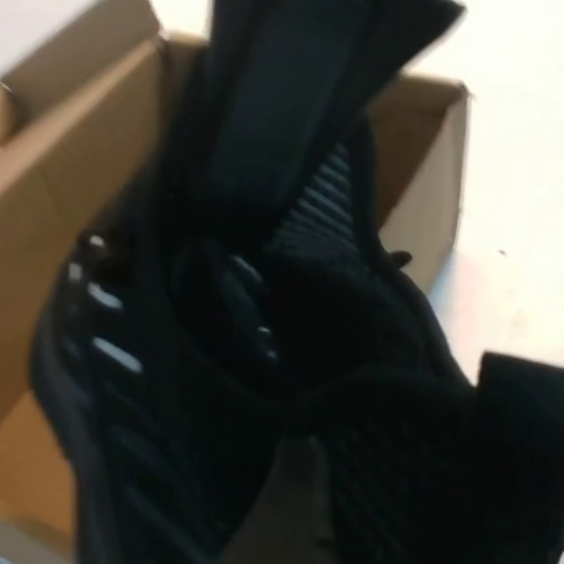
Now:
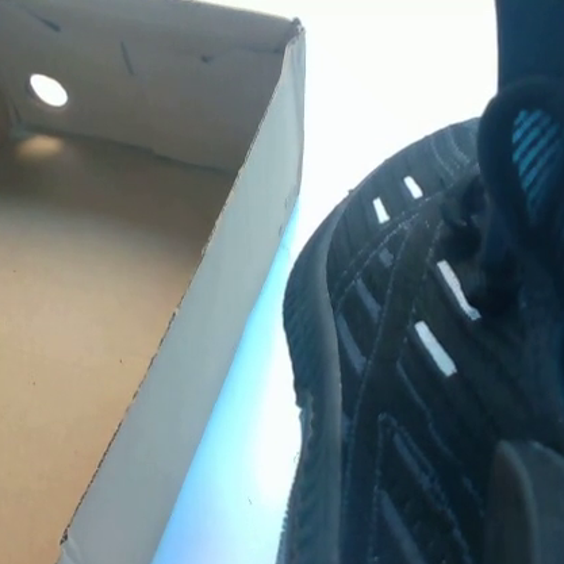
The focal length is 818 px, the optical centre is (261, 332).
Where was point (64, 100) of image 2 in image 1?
hidden
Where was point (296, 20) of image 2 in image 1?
[463, 87]
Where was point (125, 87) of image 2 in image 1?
hidden
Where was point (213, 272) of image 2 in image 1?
hidden
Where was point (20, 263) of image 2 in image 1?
hidden
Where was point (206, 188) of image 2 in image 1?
hidden
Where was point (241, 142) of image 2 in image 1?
[402, 201]
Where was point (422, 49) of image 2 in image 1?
out of view
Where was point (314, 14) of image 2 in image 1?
[485, 91]
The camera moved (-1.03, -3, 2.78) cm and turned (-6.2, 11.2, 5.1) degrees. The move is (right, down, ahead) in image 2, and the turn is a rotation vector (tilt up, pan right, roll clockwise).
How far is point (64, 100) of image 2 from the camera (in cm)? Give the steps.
Match in image 1: hidden, so can't triangulate
Depth ≈ 52.2 cm
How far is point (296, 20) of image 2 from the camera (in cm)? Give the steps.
Match in image 1: (463, 87)
Lens distortion: small
Corrected for the turn = (463, 87) rotated by (6.2, -11.2, -5.1) degrees = (277, -16)
Shift in y = -16 − 20 = -36 px
Pixels from centre = -16 − 332 = -348 px
Depth = (focal length × move down − pixels from centre × move ahead) ÷ shift = (818 × (-3) − (-348) × 2.78) ÷ (-36) = (-2454 − (-967.44)) ÷ (-36) = -1486.56 ÷ (-36) = 41.3 cm
